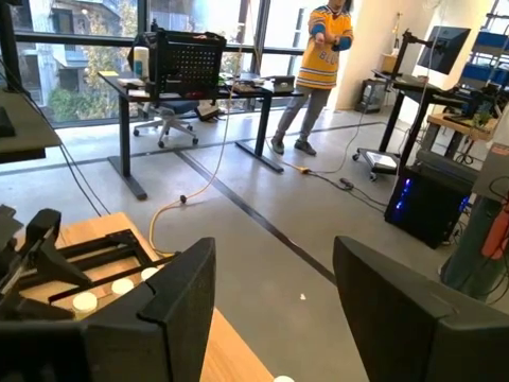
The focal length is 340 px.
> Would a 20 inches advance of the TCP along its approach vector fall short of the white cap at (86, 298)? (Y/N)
N.
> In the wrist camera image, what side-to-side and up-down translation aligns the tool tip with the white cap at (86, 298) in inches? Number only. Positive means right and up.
-8.2, -8.4
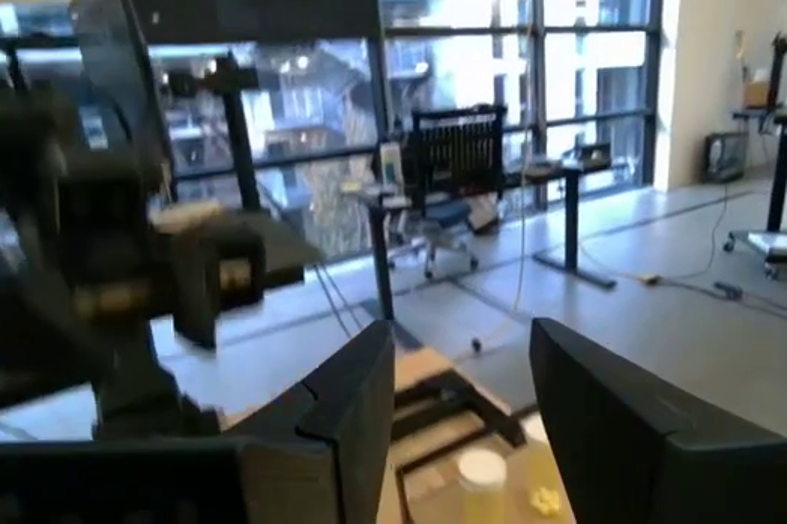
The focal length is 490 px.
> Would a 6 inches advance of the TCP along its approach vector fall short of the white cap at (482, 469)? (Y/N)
N.
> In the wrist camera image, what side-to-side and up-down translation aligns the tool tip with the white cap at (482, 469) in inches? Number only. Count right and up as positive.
0.9, -6.1
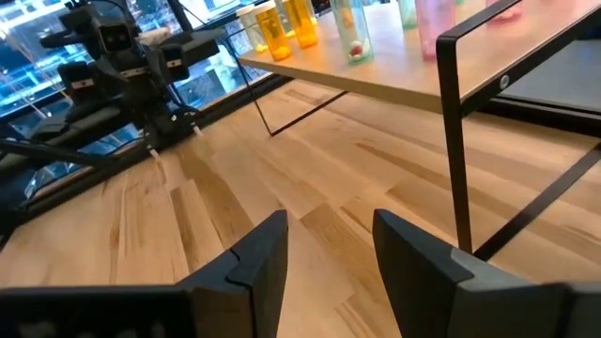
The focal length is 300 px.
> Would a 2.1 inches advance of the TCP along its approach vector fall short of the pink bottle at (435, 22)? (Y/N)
Y.
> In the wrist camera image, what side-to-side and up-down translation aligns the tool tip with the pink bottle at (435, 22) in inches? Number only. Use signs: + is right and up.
2.9, 3.0
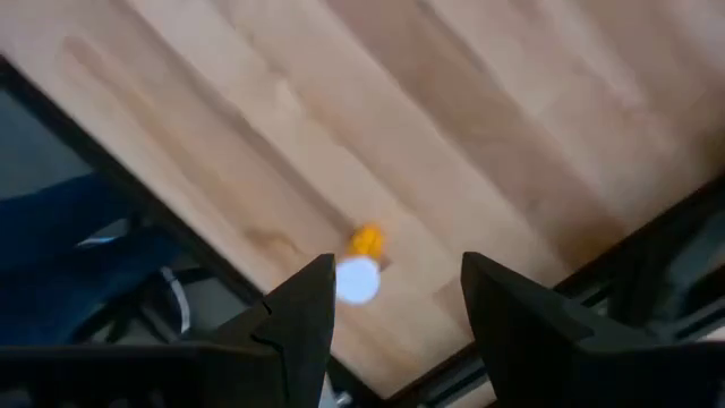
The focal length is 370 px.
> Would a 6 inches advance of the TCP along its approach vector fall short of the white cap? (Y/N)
N.
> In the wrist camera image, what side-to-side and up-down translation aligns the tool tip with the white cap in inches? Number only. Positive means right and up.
-0.7, -1.9
